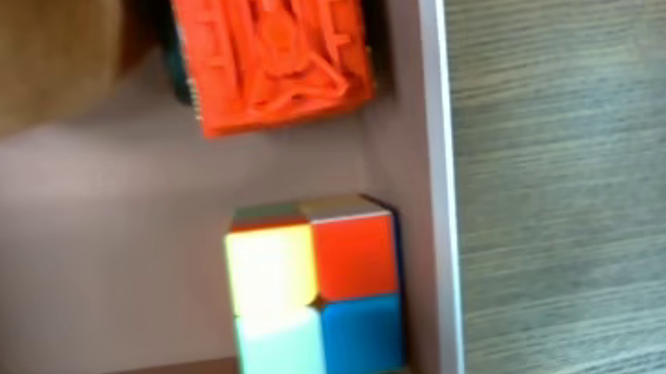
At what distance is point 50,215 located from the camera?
8.37 inches

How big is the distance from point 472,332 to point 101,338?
0.467ft

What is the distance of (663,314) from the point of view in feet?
0.823

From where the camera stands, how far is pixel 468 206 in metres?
0.234

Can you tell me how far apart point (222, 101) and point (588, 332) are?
0.608 ft

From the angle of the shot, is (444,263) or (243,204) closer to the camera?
(444,263)

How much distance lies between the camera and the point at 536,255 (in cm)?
24.0

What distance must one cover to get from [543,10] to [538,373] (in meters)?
0.148

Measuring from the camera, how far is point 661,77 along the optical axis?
24.1 centimetres

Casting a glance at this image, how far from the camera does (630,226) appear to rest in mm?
245

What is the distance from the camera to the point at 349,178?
22.6cm

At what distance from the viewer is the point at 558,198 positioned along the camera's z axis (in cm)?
23.9

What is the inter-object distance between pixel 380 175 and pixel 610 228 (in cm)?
11.1

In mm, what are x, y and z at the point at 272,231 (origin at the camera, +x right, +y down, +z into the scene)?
(-17, 13, 172)

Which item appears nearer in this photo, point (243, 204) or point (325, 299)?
point (325, 299)

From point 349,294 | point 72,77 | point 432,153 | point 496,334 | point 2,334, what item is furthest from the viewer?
point 496,334

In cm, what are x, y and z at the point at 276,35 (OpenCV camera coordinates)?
(-1.4, -3.8, 14.9)

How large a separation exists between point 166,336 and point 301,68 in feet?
0.403

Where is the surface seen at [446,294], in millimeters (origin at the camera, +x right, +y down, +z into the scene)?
(27, 25, 140)

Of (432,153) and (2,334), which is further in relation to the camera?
(2,334)

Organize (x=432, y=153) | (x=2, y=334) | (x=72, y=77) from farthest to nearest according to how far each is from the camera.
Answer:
(x=2, y=334)
(x=72, y=77)
(x=432, y=153)

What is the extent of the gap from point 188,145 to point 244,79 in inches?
2.90

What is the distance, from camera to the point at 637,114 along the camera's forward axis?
0.791 ft
